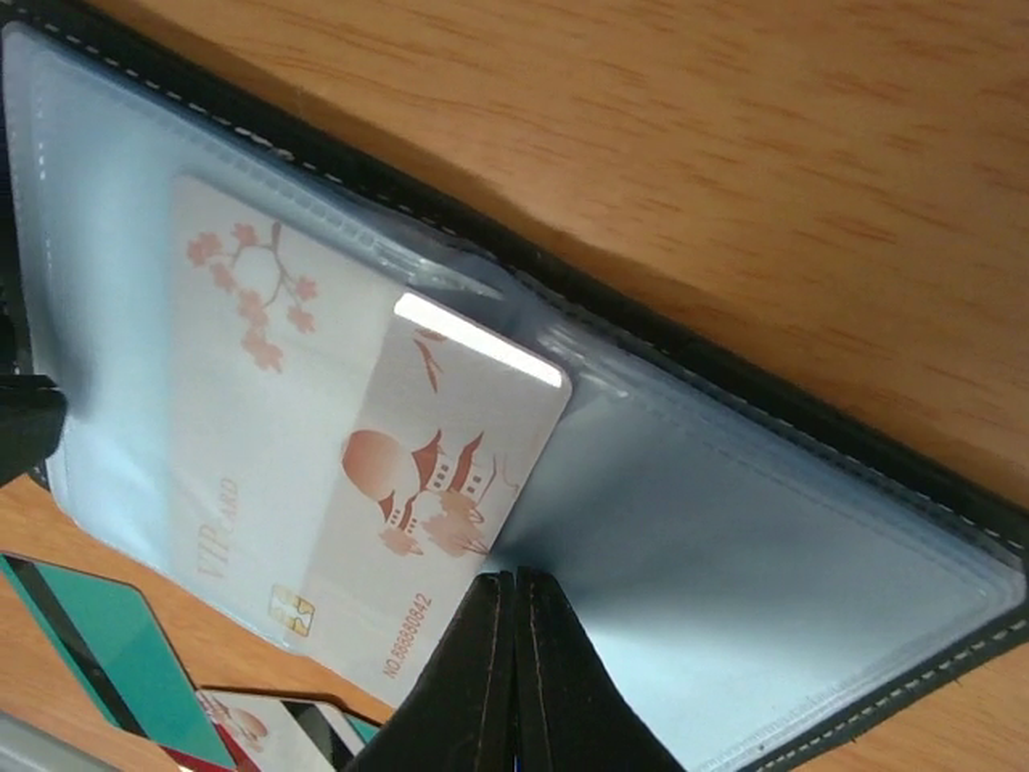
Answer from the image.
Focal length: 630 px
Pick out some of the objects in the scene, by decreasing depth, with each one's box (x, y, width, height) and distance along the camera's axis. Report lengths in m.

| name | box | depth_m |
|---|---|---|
| white VIP card | [196, 688, 180, 84] | 0.178 |
| teal card | [0, 555, 235, 214] | 0.178 |
| white VIP card | [170, 177, 399, 529] | 0.091 |

